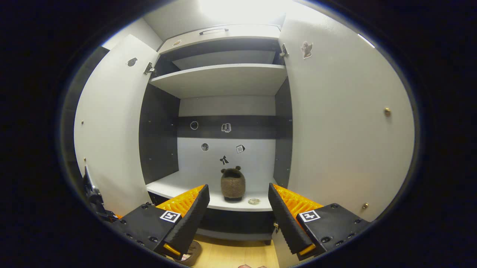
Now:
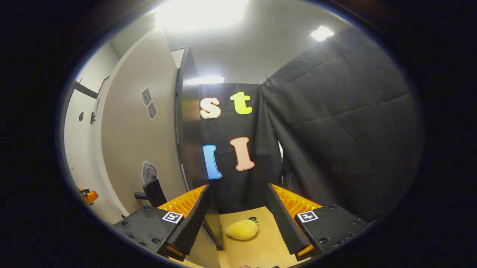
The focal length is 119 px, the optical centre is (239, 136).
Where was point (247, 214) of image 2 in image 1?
hidden
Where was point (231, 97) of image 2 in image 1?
hidden
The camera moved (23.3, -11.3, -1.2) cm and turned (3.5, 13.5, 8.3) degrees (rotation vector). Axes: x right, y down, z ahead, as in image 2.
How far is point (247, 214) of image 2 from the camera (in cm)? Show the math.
Match in image 1: hidden, so can't triangulate
Depth by eye ~ 71.3 cm
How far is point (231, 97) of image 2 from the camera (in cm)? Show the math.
Match in image 1: hidden, so can't triangulate
Depth by eye ~ 104.6 cm
